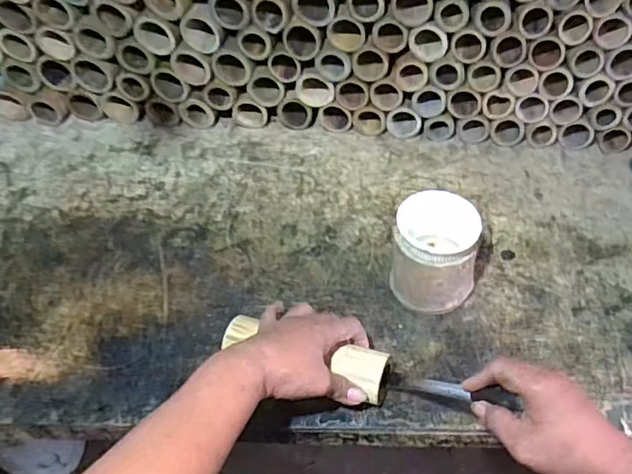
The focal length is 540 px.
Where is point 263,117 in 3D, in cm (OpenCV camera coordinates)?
(-7.7, -19.5, 93.2)

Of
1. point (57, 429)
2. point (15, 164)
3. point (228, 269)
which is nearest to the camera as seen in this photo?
point (57, 429)

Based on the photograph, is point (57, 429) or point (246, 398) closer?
point (246, 398)

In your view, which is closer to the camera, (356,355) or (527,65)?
(356,355)

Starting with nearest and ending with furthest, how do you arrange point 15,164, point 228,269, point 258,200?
point 228,269 < point 258,200 < point 15,164

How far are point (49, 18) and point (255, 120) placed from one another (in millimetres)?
306

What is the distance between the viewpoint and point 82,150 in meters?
0.947

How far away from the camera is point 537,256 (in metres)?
0.695

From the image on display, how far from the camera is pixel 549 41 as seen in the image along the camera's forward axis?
2.407ft

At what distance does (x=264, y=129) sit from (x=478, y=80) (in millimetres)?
365

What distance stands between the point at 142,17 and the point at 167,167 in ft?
0.695

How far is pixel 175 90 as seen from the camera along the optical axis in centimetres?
92.1

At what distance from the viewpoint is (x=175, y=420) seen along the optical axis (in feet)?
1.359

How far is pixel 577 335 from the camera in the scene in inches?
23.69

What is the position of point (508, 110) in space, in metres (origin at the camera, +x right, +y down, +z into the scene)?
(0.311, -0.205, 0.829)

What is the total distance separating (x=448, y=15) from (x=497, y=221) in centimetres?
31.2

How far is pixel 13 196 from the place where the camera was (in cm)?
88.5

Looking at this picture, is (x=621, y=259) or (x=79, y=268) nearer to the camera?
(x=621, y=259)

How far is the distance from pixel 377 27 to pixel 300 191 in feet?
0.855

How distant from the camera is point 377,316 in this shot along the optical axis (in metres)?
0.662

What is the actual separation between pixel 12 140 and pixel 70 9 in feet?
0.785

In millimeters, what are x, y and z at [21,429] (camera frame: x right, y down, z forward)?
(-300, 205, 648)

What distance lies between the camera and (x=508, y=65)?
77.5 centimetres
